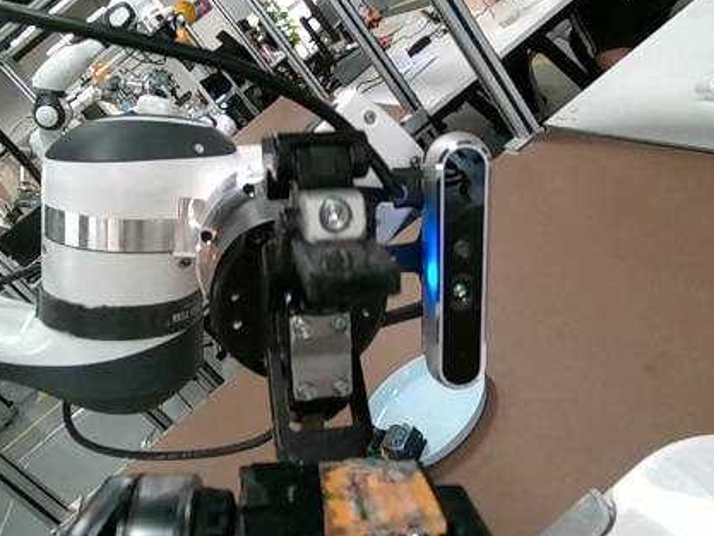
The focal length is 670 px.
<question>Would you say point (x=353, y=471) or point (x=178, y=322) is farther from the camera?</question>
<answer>point (x=178, y=322)</answer>
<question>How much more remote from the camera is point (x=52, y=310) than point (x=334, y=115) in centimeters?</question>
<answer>7.7</answer>
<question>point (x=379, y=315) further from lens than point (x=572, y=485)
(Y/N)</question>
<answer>N.</answer>
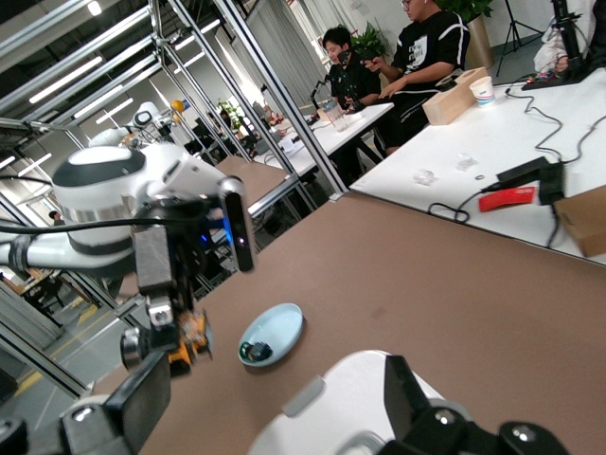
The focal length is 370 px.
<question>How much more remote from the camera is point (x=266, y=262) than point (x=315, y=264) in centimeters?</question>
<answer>21.2</answer>
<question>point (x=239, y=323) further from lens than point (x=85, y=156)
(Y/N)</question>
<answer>Y.</answer>
